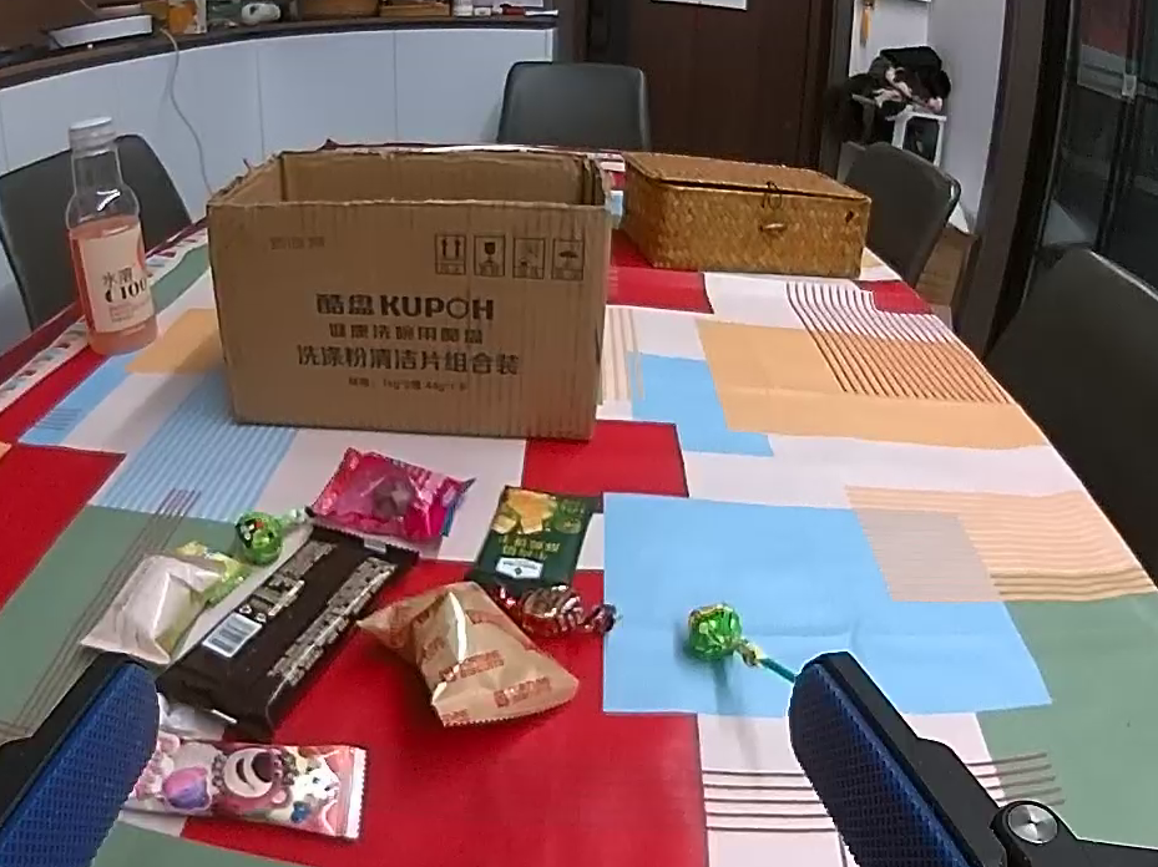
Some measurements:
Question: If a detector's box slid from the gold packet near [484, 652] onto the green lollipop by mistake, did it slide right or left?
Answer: Right

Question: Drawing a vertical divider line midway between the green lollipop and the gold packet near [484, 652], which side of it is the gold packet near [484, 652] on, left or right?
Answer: Left

